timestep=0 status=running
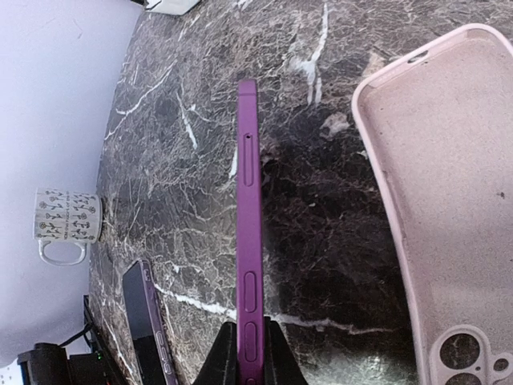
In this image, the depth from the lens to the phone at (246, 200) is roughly 0.084 m.
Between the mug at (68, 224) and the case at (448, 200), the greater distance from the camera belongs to the mug.
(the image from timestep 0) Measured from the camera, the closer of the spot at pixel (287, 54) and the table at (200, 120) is the spot at pixel (287, 54).
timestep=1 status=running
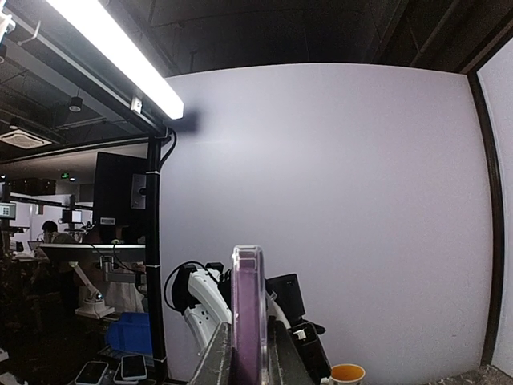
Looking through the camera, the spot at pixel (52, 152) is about 3.634 m away.
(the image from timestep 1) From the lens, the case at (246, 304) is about 0.083 m away.
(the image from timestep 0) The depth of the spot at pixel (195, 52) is 0.248 m.
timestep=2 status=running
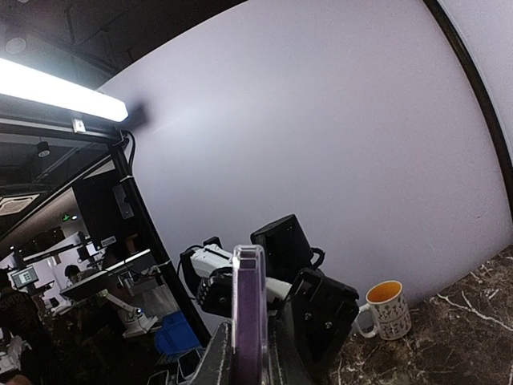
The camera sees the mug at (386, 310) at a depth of 0.498 m.
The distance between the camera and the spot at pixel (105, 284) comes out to 0.796 m.
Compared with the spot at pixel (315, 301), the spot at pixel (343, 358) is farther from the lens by 0.304 m.
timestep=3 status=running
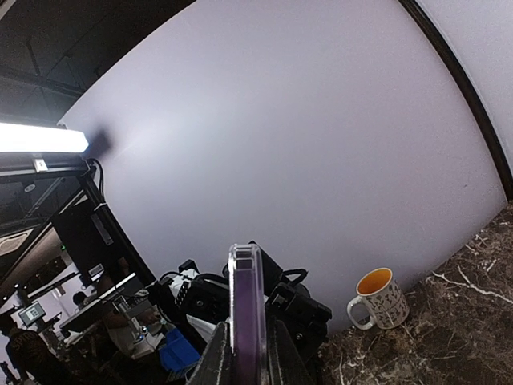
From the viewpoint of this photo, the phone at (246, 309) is 0.081 m away.
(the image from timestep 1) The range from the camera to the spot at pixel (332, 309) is 0.639 m.
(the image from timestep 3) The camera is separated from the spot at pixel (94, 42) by 2.409 m.
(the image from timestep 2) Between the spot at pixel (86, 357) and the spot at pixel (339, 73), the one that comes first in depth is the spot at pixel (339, 73).
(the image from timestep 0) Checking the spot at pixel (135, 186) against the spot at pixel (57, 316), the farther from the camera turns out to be the spot at pixel (57, 316).
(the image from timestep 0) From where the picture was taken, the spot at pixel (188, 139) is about 0.229 m away.
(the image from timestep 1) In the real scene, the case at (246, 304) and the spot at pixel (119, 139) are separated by 3.877 m, point to point.
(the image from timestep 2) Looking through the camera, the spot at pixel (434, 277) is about 0.621 m away.
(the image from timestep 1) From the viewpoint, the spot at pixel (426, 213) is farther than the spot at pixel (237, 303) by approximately 0.550 m.
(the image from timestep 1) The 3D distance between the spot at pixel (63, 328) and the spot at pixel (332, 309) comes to 3.270 m.
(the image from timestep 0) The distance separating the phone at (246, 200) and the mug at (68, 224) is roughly 0.406 m.
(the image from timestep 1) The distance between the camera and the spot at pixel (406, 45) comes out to 2.409 m.
